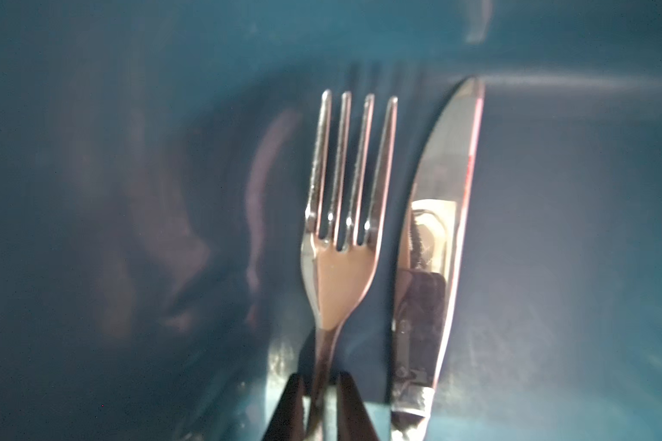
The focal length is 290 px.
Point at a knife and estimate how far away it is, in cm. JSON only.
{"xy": [439, 195], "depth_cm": 7.9}
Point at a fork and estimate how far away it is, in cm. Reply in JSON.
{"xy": [339, 266], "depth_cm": 8.6}
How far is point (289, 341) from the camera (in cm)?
9.6
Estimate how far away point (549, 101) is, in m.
0.071
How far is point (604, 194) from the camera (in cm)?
7.5
